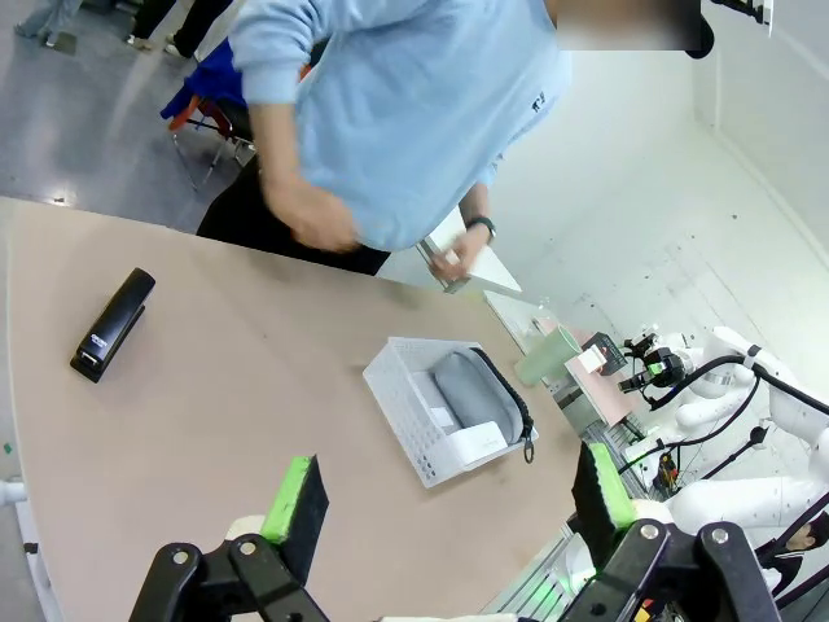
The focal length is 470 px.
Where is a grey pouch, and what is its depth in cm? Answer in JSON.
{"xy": [479, 395], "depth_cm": 77.0}
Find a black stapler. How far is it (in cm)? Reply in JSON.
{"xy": [113, 324], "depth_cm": 36.2}
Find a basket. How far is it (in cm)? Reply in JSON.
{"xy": [398, 376], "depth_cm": 63.4}
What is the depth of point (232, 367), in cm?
50.0
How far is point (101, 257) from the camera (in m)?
0.445
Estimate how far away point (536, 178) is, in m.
2.829
